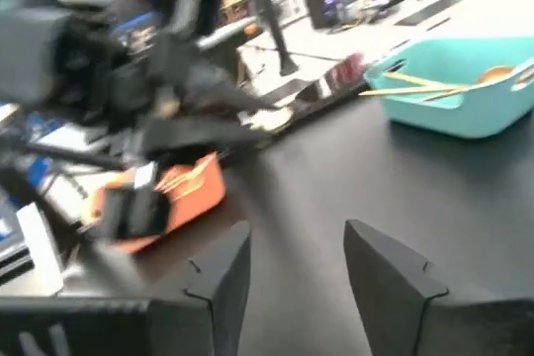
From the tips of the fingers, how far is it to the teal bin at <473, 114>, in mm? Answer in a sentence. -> That's about 374 mm.
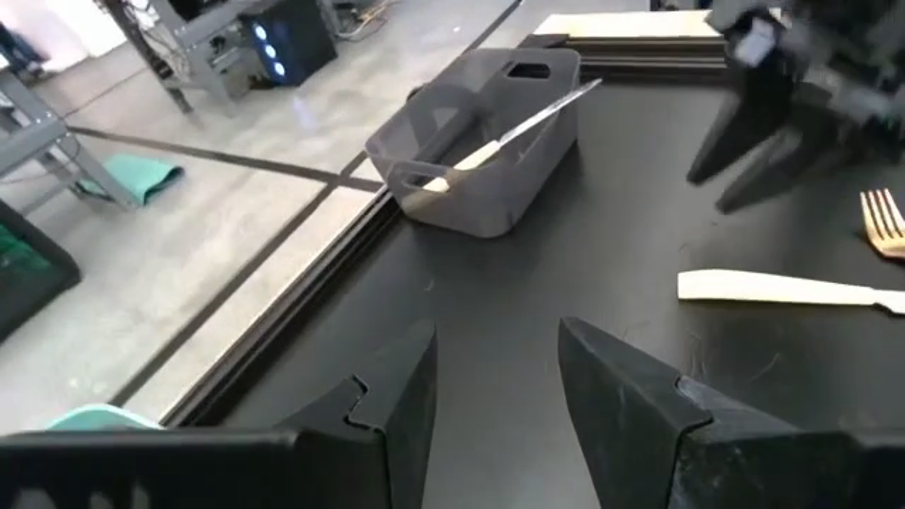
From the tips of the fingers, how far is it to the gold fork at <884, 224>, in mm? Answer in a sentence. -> That's about 348 mm.
